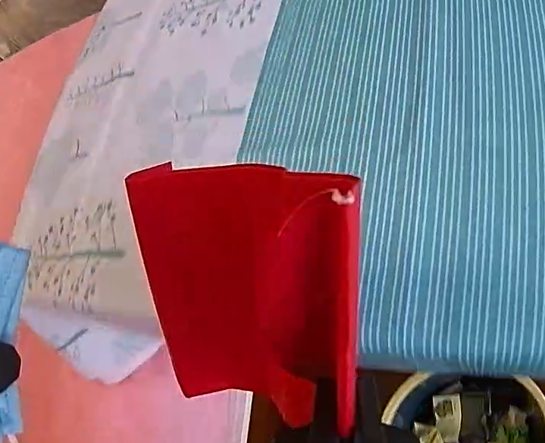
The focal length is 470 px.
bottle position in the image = not found
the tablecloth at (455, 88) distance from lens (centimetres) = 24.2
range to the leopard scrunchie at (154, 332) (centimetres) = can't see any leopard scrunchie
